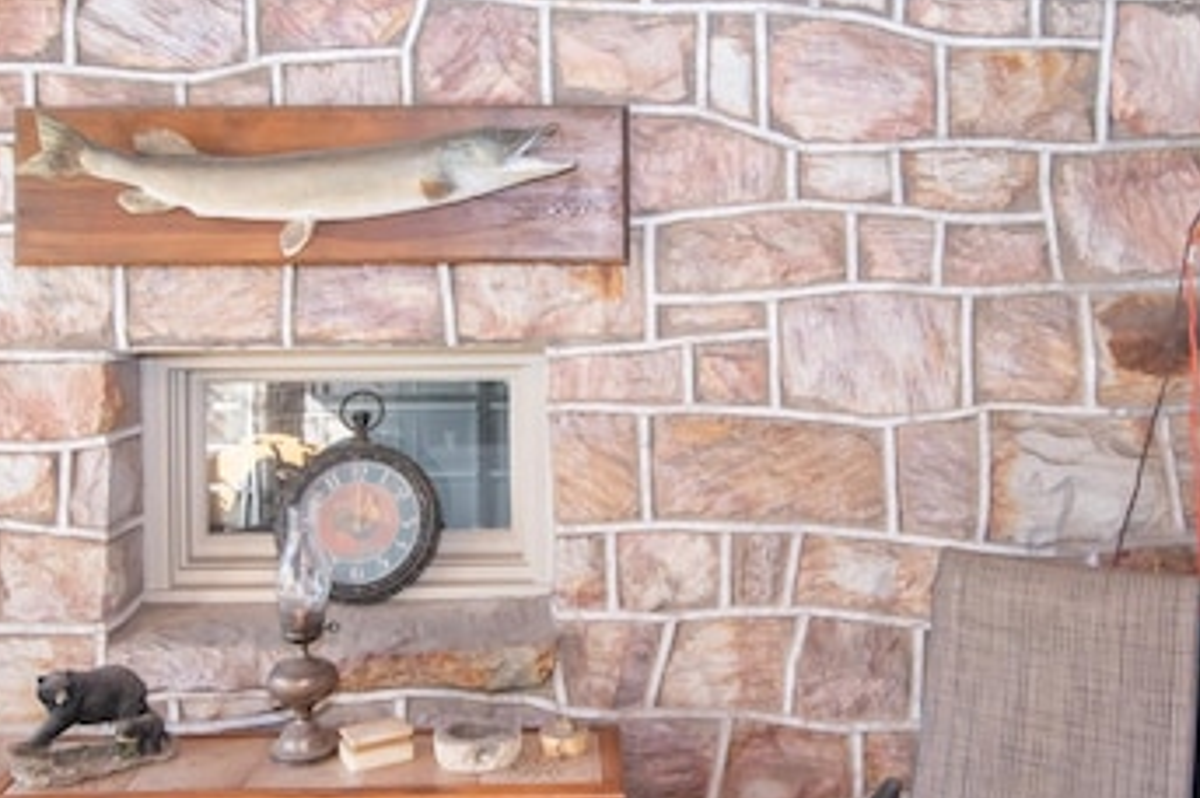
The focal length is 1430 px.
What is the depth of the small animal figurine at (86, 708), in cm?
247.1
